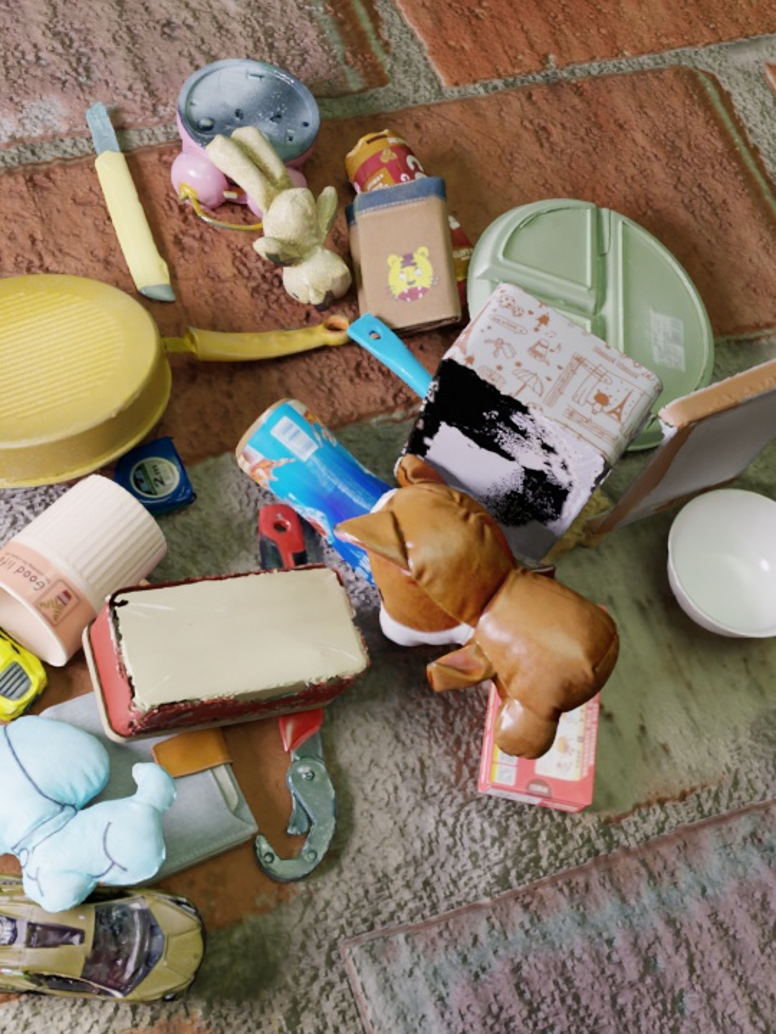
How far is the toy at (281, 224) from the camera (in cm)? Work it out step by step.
Endpoints: (245, 127), (332, 300)
Actual span ≈ 15.2 cm
Span in pixels = sqrt((332 - 245)^2 + (300 - 127)^2) = 194 px
Focal length ≈ 1320 px
Depth = focal length * actual span / span in pixels = 1320 * 15.2 / 194 = 103.4 cm
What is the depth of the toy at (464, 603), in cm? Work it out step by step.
Endpoints: (364, 514), (579, 707)
Actual span ≈ 19.1 cm
Span in pixels = sqrt((579 - 364)^2 + (707 - 514)^2) = 289 px
Depth = focal length * actual span / span in pixels = 1320 * 19.1 / 289 = 87.2 cm
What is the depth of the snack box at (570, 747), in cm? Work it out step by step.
Endpoints: (495, 688), (497, 798)
Actual span ≈ 7.8 cm
Span in pixels = sqrt((497 - 495)^2 + (798 - 688)^2) = 110 px
Depth = focal length * actual span / span in pixels = 1320 * 7.8 / 110 = 93.6 cm
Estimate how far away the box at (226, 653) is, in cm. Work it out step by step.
Endpoints: (90, 671), (359, 630)
Actual span ≈ 17.5 cm
Span in pixels = sqrt((359 - 90)^2 + (671 - 630)^2) = 272 px
Depth = focal length * actual span / span in pixels = 1320 * 17.5 / 272 = 84.9 cm
